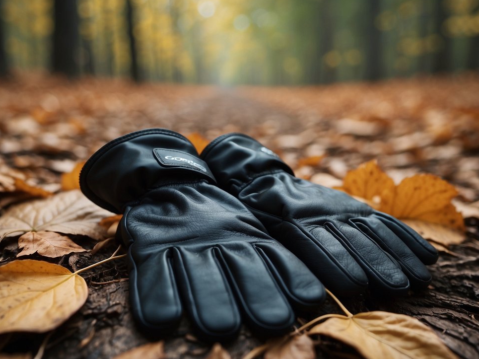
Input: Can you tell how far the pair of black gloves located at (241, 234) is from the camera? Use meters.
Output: 0.251m
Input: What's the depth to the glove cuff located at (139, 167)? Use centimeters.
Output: 27.6cm
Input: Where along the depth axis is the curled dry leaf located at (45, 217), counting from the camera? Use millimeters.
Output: 284mm
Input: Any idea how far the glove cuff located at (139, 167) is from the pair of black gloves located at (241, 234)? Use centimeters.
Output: 9.5cm
